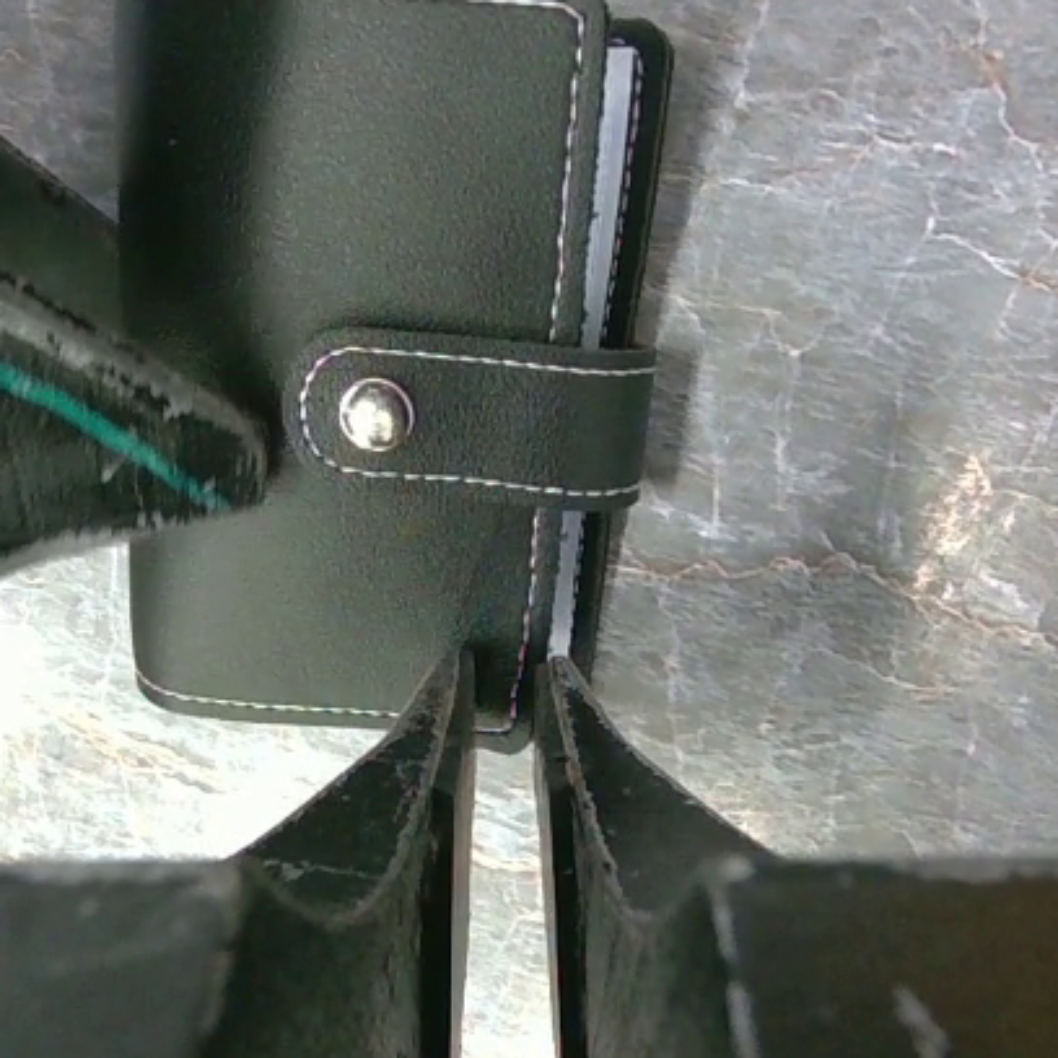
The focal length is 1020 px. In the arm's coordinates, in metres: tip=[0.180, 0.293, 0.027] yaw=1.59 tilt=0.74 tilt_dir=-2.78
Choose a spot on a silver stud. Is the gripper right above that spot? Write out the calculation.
Silver stud: at (374, 413)
Where the gripper would land: (502, 681)
Gap right in the image: about -0.012 m
Gap up in the image: about 0.040 m
Image right, in the arm's axes = (cos(yaw), sin(yaw)) = (cos(1.59), sin(1.59)) = (-0.019, 1.000)
Image up, in the arm's axes = (-sin(yaw), cos(yaw)) = (-1.000, -0.019)
Move = gap right * image right + gap up * image up = -0.012 * (-0.019, 1.000) + 0.040 * (-1.000, -0.019) = (-0.040, -0.013) m
Target = tip + move = (0.180, 0.293) + (-0.040, -0.013) = (0.140, 0.280) m
Distance to move = sqrt((-0.040)^2 + (-0.013)^2) = 0.042 m
Lined up (within 0.02 m)? 0.042 >= 0.02, so no
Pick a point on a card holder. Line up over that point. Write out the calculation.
Card holder: at (356, 200)
Where the gripper would land: (502, 681)
Gap right in the image: about -0.014 m
Gap up in the image: about 0.066 m
Image right, in the arm's axes = (cos(yaw), sin(yaw)) = (cos(1.59), sin(1.59)) = (-0.019, 1.000)
Image up, in the arm's axes = (-sin(yaw), cos(yaw)) = (-1.000, -0.019)
Move = gap right * image right + gap up * image up = -0.014 * (-0.019, 1.000) + 0.066 * (-1.000, -0.019) = (-0.066, -0.015) m
Target = tip + move = (0.180, 0.293) + (-0.066, -0.015) = (0.114, 0.278) m
Distance to move = sqrt((-0.066)^2 + (-0.015)^2) = 0.068 m
Lined up to begin with (within 0.02 m)? 0.068 >= 0.02, so no
